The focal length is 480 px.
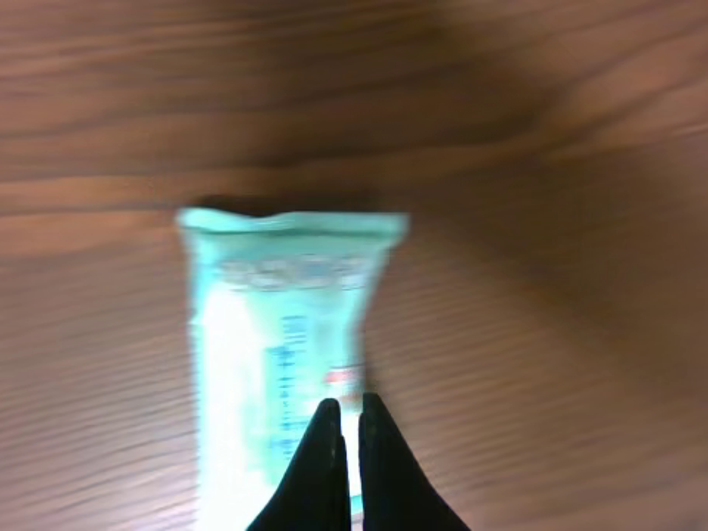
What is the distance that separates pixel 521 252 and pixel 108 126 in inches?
7.53

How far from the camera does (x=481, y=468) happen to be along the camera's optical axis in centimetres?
21.7

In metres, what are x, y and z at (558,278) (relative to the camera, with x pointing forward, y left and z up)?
(0.226, -0.095, -0.006)

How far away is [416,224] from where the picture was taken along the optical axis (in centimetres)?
21.7

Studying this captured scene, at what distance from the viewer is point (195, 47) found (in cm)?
20.6

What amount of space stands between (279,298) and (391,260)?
5.3 centimetres

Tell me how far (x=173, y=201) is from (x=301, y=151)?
5.9cm

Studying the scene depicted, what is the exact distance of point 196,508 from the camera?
197 millimetres

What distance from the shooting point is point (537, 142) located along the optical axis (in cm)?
22.8

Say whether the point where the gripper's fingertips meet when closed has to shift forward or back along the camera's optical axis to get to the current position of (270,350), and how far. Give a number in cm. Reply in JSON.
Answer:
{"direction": "forward", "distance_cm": 10.1}

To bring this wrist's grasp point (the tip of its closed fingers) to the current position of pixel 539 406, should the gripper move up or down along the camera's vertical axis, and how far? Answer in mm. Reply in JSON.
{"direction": "down", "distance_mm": 30}

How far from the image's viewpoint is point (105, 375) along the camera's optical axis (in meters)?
0.194

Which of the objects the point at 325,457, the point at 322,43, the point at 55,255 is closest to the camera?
the point at 325,457

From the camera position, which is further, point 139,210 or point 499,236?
point 499,236

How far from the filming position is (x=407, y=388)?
21.3 centimetres

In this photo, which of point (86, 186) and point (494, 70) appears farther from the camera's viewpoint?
point (494, 70)

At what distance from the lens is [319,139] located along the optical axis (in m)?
0.212

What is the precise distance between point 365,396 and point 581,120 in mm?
166

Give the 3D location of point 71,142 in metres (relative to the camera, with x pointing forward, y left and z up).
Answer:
(0.196, 0.119, 0.052)

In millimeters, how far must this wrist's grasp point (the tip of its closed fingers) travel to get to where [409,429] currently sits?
127

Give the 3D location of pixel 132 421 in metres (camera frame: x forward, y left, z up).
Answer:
(0.195, 0.092, -0.065)

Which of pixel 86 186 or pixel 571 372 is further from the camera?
pixel 571 372

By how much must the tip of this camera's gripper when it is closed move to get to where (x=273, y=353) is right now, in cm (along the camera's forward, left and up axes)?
(10.1, 3.0, -0.2)

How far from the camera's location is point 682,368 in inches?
9.22

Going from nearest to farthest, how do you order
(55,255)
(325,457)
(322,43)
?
(325,457)
(55,255)
(322,43)

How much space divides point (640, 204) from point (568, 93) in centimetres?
6.4

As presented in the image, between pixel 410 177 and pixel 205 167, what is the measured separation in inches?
3.57
